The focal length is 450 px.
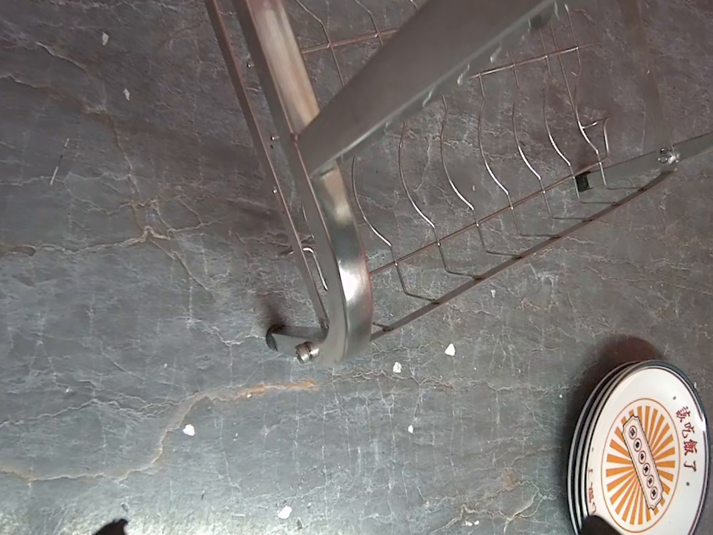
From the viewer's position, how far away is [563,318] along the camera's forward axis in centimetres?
39.8

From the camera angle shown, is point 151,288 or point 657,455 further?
point 657,455

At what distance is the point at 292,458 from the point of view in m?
0.284

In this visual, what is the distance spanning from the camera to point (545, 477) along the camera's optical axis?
0.378 meters

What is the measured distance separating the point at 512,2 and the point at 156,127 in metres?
0.241

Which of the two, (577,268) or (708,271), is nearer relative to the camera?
(577,268)

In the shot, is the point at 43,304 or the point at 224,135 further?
the point at 224,135

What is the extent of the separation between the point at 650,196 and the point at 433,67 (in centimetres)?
47.3

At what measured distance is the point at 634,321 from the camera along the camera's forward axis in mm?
441

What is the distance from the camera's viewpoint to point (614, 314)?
429 mm

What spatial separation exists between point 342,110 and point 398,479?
27.1 centimetres

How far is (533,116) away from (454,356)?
20.7cm

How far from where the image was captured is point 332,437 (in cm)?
29.7

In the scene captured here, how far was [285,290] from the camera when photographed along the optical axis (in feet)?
0.949

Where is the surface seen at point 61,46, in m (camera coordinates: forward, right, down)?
(0.245, -0.158, -0.110)

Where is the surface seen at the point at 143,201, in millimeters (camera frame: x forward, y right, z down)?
(257, -121, -35)

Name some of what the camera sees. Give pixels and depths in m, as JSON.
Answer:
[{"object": "dish rack", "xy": [345, 264], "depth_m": 0.146}]

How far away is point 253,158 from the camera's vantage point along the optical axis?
0.939 feet
